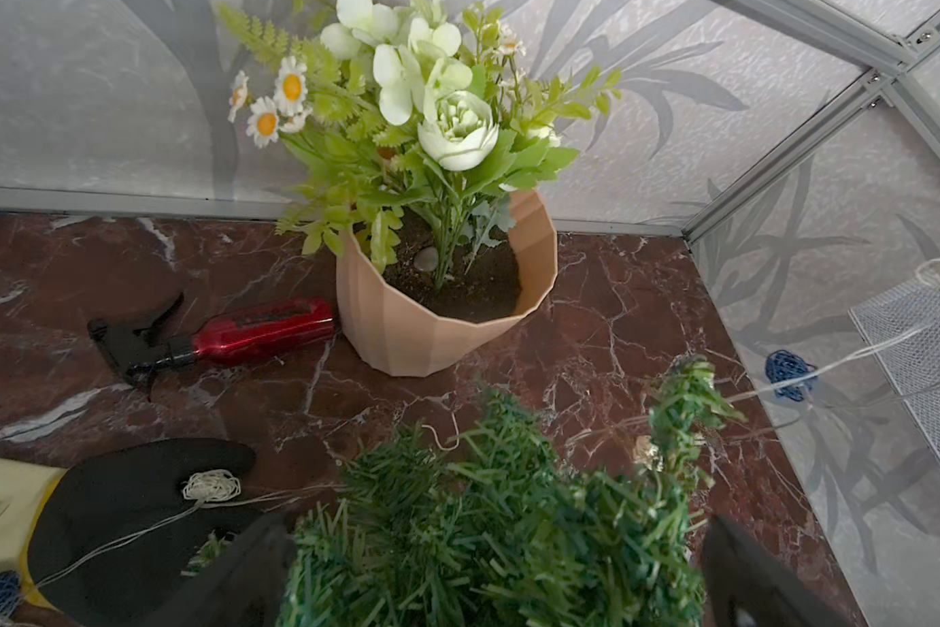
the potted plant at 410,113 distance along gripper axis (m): 0.215
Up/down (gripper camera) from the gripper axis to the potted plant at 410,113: up
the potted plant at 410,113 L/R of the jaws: left
